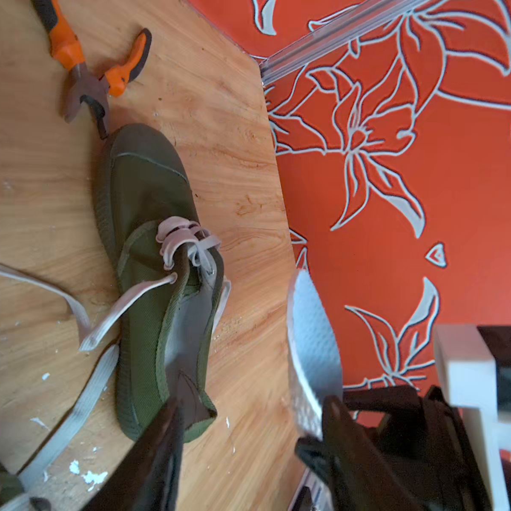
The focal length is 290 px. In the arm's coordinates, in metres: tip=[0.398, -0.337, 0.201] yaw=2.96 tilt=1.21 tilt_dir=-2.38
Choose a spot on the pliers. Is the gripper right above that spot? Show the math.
Pliers: pixel (90, 84)
Spot straight below the gripper: (16, 391)
Offset right in the picture: about -0.016 m, ignoring height (the point only appears right of the landing spot because of the viewpoint)
Offset up in the picture: about 0.224 m
Picture right, in the arm's axes = (cos(yaw), sin(yaw)) = (cos(2.96), sin(2.96)) = (-0.984, 0.181)
Picture up, in the arm's axes = (-sin(yaw), cos(yaw)) = (-0.181, -0.984)
Move = offset right * picture right + offset up * picture up = -0.016 * (-0.984, 0.181) + 0.224 * (-0.181, -0.984) = (-0.025, -0.223) m
New position = tip + move = (0.398, -0.337) + (-0.025, -0.223) = (0.373, -0.560) m
Length of the move = sqrt((-0.025)^2 + (-0.223)^2) = 0.224 m
Lined up (within 0.02 m)? 0.224 >= 0.02, so no
